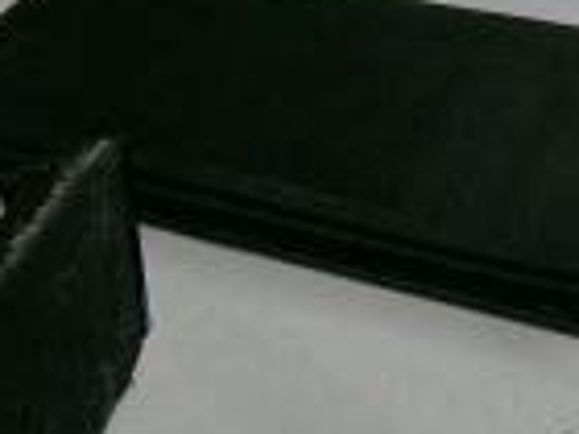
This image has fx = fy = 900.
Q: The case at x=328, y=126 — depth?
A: 21 centimeters
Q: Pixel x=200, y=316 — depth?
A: 20 centimeters
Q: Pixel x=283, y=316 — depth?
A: 20 centimeters
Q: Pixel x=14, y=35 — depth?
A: 26 centimeters
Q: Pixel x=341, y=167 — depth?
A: 20 centimeters
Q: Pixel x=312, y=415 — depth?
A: 18 centimeters
